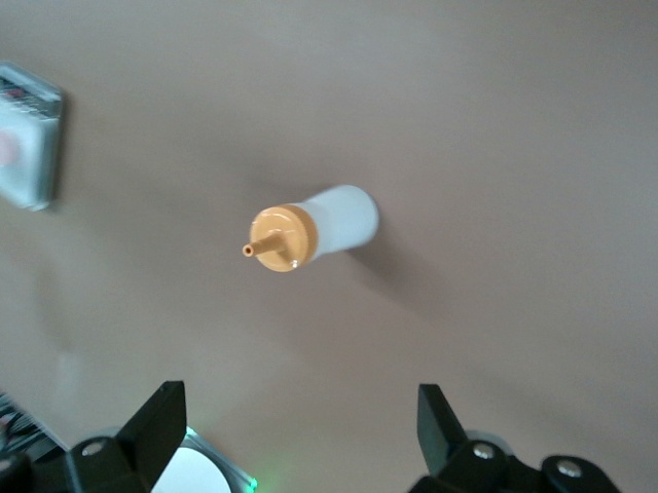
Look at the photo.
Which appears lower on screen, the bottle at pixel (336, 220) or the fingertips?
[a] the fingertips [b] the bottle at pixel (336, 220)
a
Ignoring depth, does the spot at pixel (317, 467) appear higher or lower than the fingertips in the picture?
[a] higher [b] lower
b
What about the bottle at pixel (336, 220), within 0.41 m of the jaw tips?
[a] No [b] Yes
b
